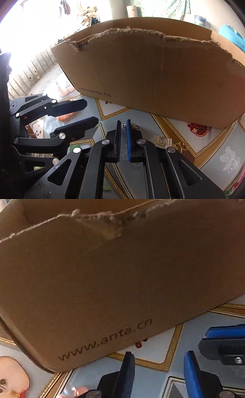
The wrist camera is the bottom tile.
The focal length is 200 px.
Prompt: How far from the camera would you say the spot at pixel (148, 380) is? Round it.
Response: Somewhere near 14 cm.

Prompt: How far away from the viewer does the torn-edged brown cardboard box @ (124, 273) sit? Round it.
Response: Its depth is about 12 cm.

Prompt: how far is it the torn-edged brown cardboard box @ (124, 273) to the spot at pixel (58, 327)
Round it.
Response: Somewhere around 5 cm.

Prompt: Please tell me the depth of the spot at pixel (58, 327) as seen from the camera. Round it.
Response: Around 12 cm.

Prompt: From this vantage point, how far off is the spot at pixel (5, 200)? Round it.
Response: Its depth is about 152 cm.

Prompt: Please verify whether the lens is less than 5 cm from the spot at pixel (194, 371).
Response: no

